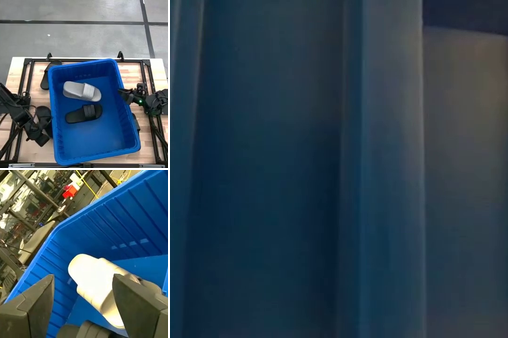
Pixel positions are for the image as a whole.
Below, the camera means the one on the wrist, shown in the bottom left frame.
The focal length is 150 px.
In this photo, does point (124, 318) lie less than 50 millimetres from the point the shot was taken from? no
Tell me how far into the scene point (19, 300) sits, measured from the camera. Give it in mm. approx. 65 millimetres
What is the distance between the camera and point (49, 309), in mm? approx. 85 millimetres
